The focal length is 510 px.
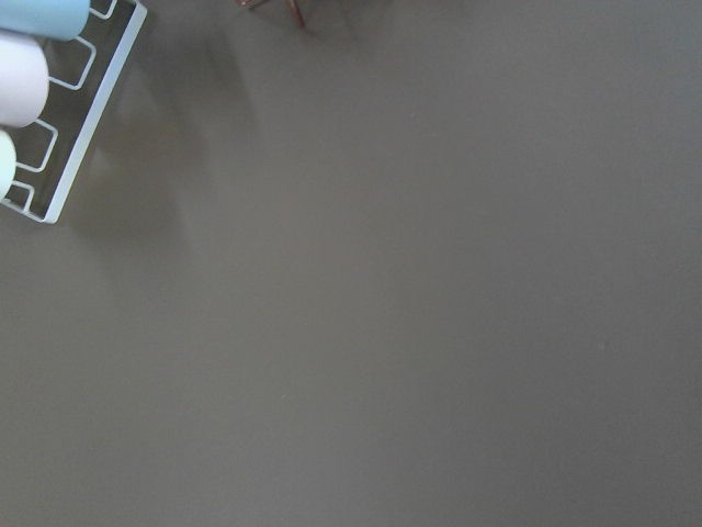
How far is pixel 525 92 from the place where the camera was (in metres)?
0.425

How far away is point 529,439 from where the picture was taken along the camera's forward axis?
1.295ft

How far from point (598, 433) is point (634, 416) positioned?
30 mm

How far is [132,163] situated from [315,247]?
0.621 feet

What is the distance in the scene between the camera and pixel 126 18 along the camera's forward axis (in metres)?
0.474

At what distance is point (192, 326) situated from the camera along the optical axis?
1.455ft

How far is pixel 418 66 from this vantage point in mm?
435

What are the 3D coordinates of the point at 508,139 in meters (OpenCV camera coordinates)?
(0.129, -0.104, 0.421)

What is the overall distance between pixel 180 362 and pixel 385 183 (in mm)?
234

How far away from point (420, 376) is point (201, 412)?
0.189 metres

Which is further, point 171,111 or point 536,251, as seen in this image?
point 171,111

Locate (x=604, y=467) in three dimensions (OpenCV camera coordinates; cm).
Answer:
(19.2, 15.2, 38.6)

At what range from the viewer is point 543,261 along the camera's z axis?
407 millimetres

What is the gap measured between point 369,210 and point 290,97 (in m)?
0.124

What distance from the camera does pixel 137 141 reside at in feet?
1.528

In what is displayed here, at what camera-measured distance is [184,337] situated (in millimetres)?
444

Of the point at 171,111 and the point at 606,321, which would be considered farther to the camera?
the point at 171,111

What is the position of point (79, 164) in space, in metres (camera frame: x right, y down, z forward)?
(-0.253, -0.095, 0.473)

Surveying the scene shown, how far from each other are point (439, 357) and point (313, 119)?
0.229 metres

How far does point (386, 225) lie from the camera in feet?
1.395
